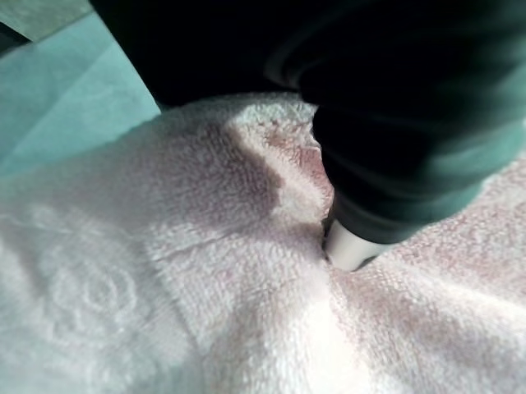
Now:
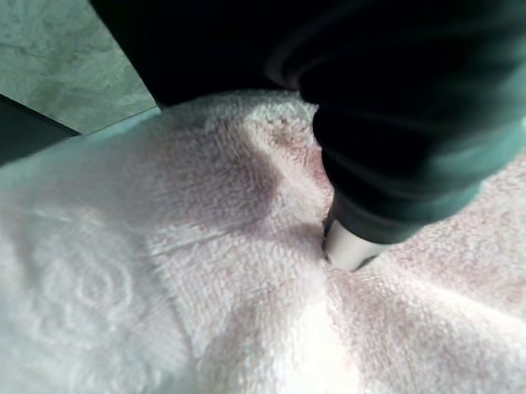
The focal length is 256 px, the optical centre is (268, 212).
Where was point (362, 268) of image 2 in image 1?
moved
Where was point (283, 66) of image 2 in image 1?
on the gripper
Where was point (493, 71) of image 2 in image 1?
on the gripper
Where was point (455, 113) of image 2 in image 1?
on the gripper
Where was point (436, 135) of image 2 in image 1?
on the gripper
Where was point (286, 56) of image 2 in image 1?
on the gripper
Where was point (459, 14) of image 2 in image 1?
on the gripper
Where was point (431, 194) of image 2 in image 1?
on the gripper
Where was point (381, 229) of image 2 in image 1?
on the gripper
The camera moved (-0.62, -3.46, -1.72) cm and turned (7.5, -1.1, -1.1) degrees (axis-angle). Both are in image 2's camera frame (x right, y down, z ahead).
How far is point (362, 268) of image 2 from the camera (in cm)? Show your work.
In image 1: it moved, so can't triangulate
Depth ≈ 9.6 cm
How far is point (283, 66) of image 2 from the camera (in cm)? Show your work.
In image 1: it moves with the camera, so can't triangulate
Depth ≈ 6.2 cm
